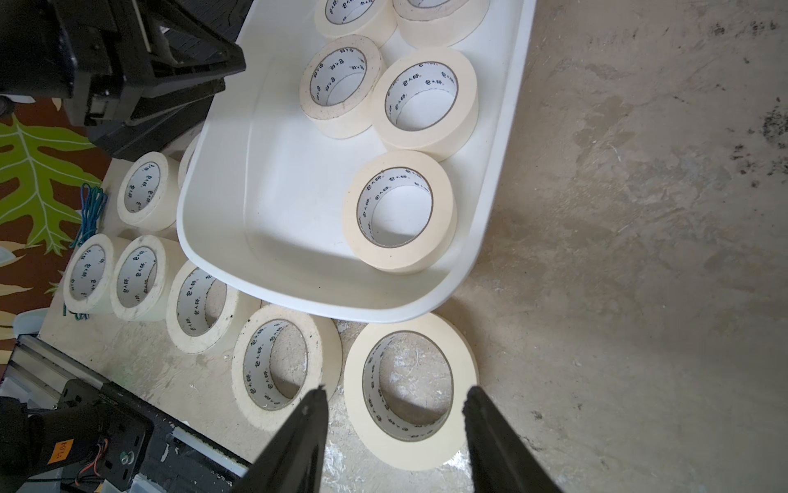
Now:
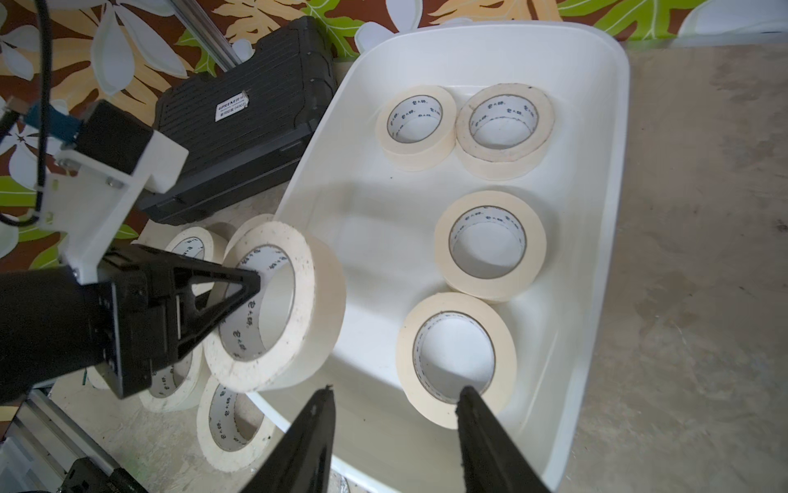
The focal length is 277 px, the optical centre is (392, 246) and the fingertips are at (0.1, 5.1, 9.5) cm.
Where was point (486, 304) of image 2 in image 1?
[424, 154]
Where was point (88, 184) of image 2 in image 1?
out of view
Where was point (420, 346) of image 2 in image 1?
[369, 214]
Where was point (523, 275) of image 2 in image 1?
[457, 115]
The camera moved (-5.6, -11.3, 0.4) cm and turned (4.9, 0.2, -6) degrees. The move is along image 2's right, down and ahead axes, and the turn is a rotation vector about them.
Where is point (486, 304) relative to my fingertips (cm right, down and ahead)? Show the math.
Same point in image 1: (424, 154)
Lens distortion: small, but non-square pixels can throw off triangulation
Estimated depth ≈ 27.9 cm
Right of the camera ≈ 9.5 cm
Down from the camera ≈ 5.5 cm
Offset = (right, down, depth) − fingertips = (9.5, 5.5, 27.9) − (0.1, 5.1, 9.5) = (9.4, 0.4, 18.4) cm
Between the fingers? no
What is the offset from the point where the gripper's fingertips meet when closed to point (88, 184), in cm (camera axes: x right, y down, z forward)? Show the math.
Same point in image 1: out of view, so can't triangulate
Estimated depth ≈ 15.4 cm
Right of the camera ≈ -17.0 cm
Down from the camera ≈ -3.2 cm
Offset = (right, down, depth) − fingertips = (-17.0, -3.2, 15.4) − (0.1, 5.1, 9.5) = (-17.1, -8.3, 5.9) cm
Between the fingers? no
